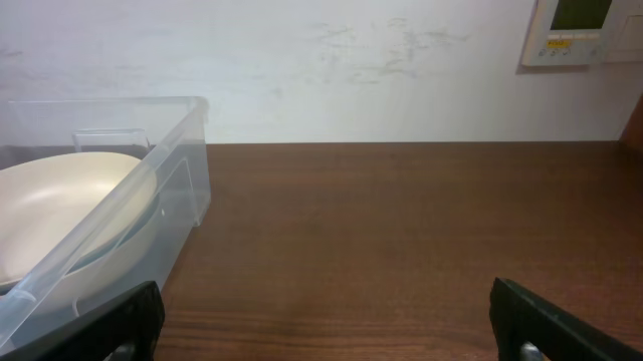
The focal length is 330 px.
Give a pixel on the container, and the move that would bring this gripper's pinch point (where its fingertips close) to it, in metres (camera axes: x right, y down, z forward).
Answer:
(186, 170), offset (-0.144, -0.044, 0.260)

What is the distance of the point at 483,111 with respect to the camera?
23.52 inches

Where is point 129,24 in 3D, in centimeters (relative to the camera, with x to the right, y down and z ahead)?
(-31.6, -25.9, 53.9)

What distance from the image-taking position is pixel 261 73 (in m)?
0.57

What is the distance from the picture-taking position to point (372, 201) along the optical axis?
17.65 inches

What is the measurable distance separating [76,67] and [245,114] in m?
0.30

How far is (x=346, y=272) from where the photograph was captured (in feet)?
1.10

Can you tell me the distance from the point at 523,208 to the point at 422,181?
137mm

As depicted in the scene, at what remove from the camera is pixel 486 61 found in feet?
1.82

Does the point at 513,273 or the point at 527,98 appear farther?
the point at 527,98

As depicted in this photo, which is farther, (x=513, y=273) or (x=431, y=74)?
(x=431, y=74)

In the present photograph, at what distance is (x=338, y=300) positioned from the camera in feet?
0.99

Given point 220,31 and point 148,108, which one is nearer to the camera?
point 148,108

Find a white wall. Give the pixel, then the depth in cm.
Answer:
[352, 70], 56.7 cm

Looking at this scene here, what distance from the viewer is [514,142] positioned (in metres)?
0.62

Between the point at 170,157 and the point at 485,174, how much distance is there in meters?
0.45

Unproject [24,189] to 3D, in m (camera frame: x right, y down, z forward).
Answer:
(-0.333, 0.011, 0.365)

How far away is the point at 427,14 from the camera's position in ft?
1.72

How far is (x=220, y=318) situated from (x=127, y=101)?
294 mm

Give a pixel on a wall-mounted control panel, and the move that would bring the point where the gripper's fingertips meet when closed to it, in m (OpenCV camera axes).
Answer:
(582, 31), offset (0.431, -0.277, 0.433)
